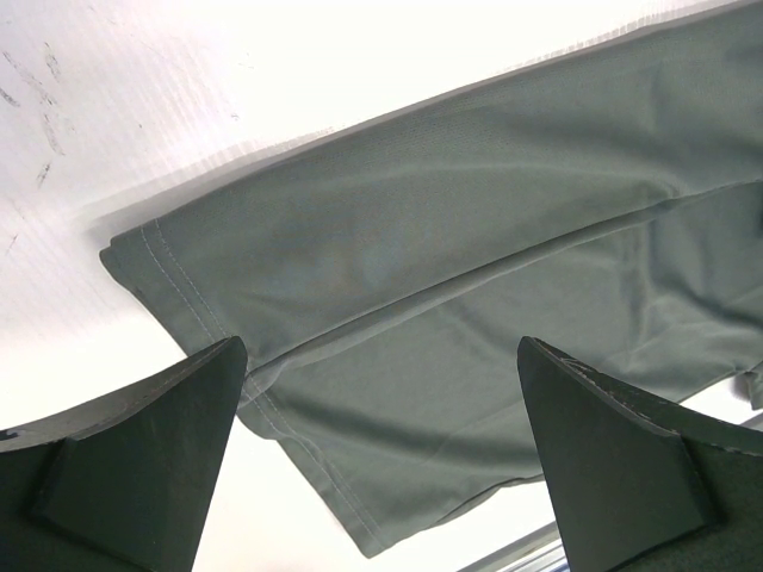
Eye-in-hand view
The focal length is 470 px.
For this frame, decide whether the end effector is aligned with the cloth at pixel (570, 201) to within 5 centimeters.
Nope.
